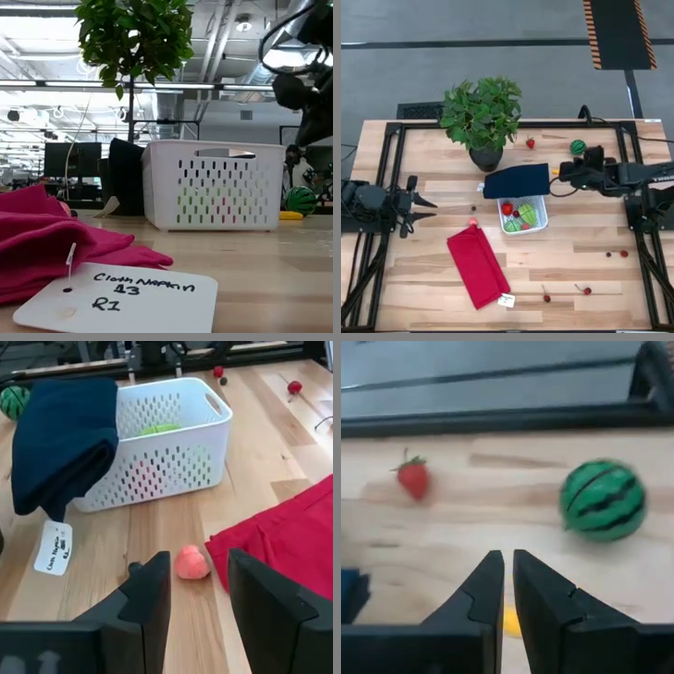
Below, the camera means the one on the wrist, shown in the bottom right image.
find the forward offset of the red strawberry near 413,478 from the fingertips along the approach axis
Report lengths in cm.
Roughly 20.0 centimeters.
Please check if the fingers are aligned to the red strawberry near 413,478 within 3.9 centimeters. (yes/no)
no
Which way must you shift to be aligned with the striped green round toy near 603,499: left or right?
right
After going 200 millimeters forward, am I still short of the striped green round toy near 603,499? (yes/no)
no
